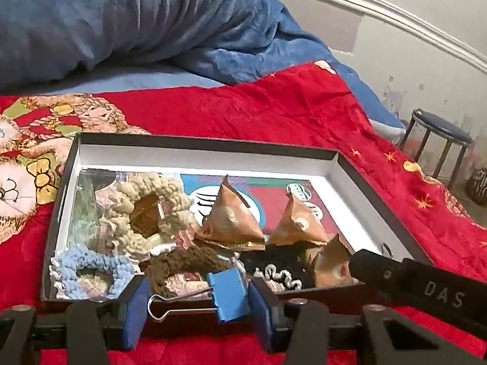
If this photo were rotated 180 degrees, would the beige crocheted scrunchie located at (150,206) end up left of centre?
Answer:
No
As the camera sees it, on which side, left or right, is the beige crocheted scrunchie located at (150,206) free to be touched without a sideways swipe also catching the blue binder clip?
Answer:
Left
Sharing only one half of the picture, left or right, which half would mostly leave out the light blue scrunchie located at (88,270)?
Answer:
Right
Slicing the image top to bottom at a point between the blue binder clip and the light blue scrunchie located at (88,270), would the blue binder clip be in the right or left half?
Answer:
Right
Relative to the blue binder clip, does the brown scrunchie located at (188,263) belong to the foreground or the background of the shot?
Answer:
The background
